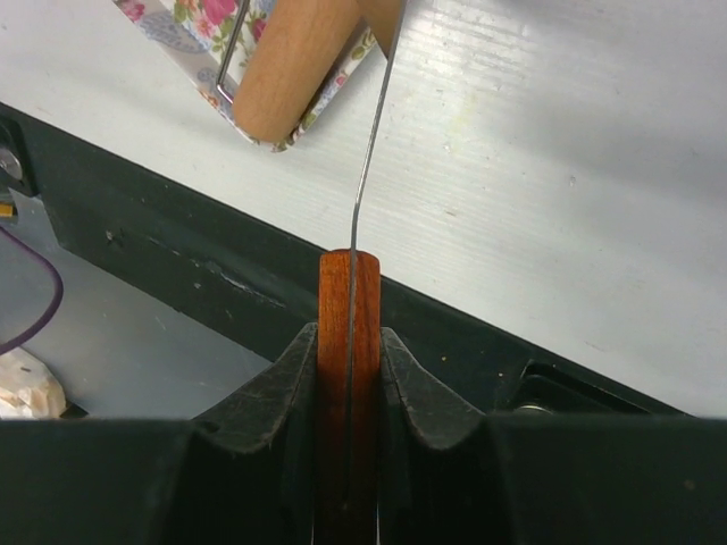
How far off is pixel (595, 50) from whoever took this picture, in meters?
0.175 meters

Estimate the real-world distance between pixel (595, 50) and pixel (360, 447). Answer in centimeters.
15.9 centimeters

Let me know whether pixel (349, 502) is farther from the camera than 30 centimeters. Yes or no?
no

